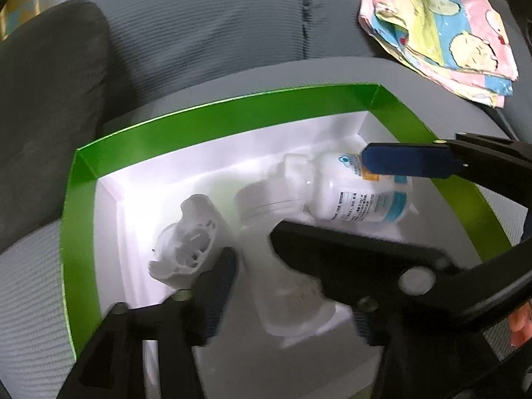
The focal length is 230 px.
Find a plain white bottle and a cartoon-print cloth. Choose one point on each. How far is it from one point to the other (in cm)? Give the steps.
Plain white bottle: pixel (336, 187), depth ≈ 13.6 cm
Cartoon-print cloth: pixel (449, 35), depth ≈ 42.8 cm
Gap across the image ≈ 64.8 cm
Depth gap = 42.8 − 13.6 = 29.2 cm
Straight-line distance = √(gap across the image² + depth gap²) = √(64.8² + 29.2²) = 71.1 cm
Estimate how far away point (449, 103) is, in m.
0.40
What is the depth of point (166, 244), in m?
0.12
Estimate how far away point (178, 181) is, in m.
0.18
